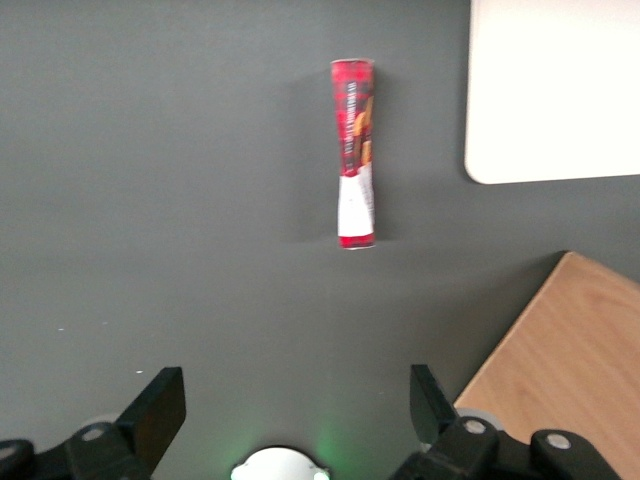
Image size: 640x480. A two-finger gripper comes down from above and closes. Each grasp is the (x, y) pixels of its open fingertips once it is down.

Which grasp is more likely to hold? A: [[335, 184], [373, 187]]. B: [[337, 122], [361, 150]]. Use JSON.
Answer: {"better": "A", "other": "too_narrow"}

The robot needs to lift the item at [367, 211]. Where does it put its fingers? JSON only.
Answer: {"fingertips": [[318, 142], [381, 166]]}

